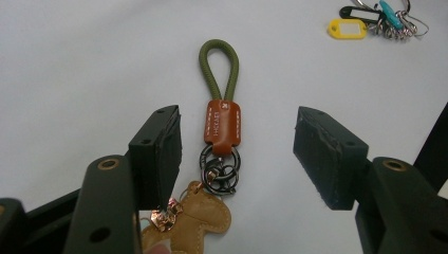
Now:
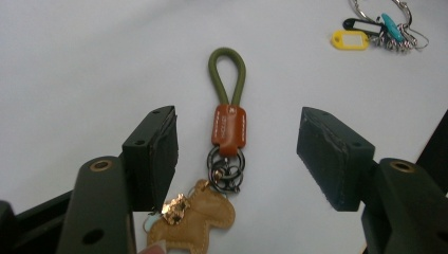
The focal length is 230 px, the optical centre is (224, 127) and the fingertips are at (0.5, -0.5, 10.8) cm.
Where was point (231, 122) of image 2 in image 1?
[225, 118]
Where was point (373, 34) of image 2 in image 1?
[371, 22]
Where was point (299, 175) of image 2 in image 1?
[296, 173]
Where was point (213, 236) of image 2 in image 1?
[209, 242]
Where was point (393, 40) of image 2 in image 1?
[392, 28]
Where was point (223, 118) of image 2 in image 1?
[216, 114]
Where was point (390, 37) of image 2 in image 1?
[389, 25]
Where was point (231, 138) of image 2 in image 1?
[225, 135]
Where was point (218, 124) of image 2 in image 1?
[210, 121]
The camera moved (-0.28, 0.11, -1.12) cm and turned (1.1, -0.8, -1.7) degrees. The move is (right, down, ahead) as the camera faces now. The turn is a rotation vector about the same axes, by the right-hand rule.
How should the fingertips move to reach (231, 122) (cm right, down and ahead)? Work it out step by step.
In image 1: (225, 118)
Lens distortion: small
Corrected for the turn = (225, 118) rotated by (-1.1, 0.8, 1.7) degrees = (228, 122)
Parallax in x = 228 − 231 = -3 px, too small to triangulate
Estimated depth ≈ 17.4 cm
Right of the camera = (x − centre x) × depth / focal length = (231 − 224) × 17.4 / 230 = 0.5 cm
Down from the camera = (y − centre y) × depth / focal length = (122 − 127) × 17.4 / 230 = -0.4 cm
From the fingertips = (right, down, depth) − fingertips = (0.5, -0.4, 17.4) − (0.5, -0.5, 10.8) = (0.0, 0.1, 6.6) cm
Between the fingers? no
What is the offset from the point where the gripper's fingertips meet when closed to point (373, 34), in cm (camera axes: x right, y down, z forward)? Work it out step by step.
In image 1: (371, 22)
Lens distortion: small
Corrected for the turn = (371, 22) rotated by (-1.1, 0.8, 1.7) degrees = (377, 31)
Parallax in x = 377 − 373 = 4 px, too small to triangulate
Estimated depth ≈ 25.7 cm
Right of the camera ≈ 16.9 cm
Down from the camera ≈ -10.5 cm
From the fingertips = (right, down, depth) − fingertips = (16.9, -10.5, 25.7) − (0.5, -0.5, 10.8) = (16.4, -10.0, 14.9) cm
Between the fingers? no
